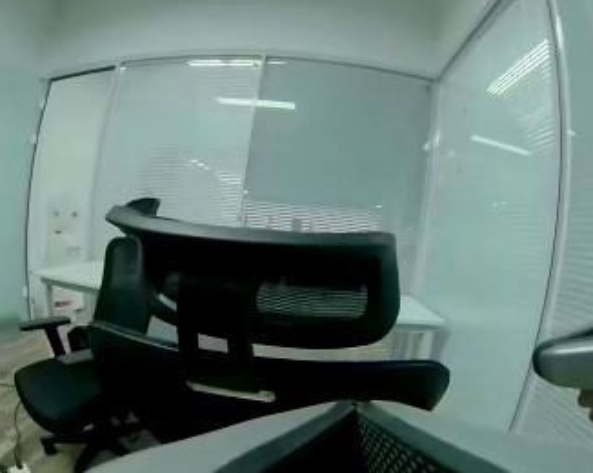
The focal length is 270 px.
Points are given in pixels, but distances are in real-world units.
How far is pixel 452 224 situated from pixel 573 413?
1092mm

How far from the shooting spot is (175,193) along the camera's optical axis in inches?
77.92

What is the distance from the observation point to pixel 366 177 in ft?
6.023

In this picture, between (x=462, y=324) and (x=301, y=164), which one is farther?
(x=301, y=164)

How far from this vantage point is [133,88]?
2.023m

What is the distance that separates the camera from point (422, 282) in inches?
64.35

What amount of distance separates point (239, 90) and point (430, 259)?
1.773 m

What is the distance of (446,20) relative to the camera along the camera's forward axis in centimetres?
162.7

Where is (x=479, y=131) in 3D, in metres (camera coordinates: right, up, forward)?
(0.872, 0.548, 1.138)

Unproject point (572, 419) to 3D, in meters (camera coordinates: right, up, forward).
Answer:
(0.709, -0.476, 0.396)

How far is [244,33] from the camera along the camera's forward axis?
1933 millimetres

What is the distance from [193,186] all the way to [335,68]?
1.313 m

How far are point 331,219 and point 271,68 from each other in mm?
1199

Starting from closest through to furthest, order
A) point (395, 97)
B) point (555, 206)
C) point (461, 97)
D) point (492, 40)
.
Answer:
1. point (555, 206)
2. point (492, 40)
3. point (461, 97)
4. point (395, 97)

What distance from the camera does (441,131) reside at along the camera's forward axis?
1634 millimetres

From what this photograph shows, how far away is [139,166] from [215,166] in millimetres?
624

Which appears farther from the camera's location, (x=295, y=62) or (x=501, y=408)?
(x=295, y=62)

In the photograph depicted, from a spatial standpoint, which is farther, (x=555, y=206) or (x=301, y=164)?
(x=301, y=164)

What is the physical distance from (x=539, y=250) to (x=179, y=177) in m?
2.128

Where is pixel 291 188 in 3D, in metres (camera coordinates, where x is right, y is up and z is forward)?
(-0.034, 0.328, 1.888)

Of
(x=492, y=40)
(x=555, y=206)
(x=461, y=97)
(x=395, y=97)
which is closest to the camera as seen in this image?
(x=555, y=206)

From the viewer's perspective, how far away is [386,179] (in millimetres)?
1821

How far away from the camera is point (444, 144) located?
5.084 ft
